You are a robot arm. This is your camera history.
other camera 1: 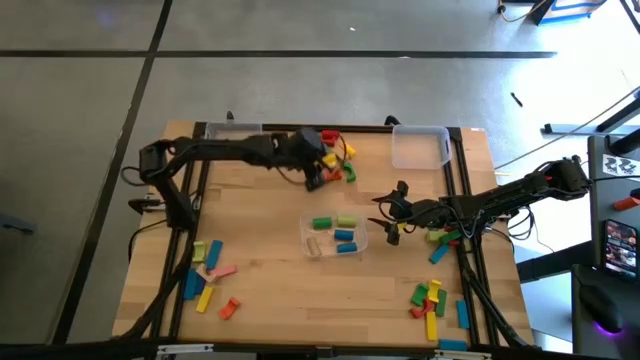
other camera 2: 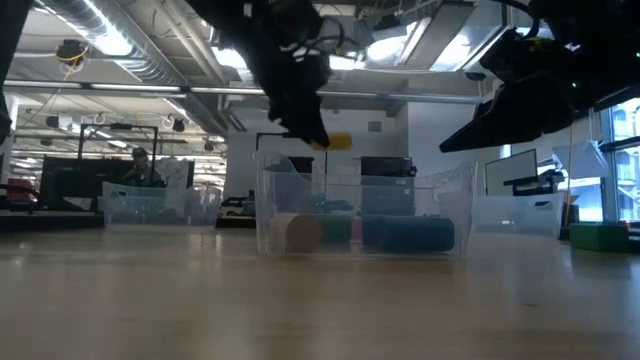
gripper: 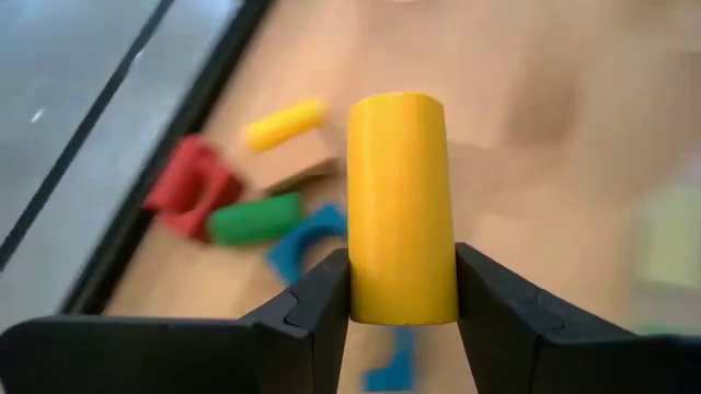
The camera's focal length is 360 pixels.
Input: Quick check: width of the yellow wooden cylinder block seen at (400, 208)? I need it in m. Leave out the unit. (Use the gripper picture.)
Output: 0.028
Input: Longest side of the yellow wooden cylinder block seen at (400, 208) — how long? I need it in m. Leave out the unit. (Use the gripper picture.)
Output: 0.059
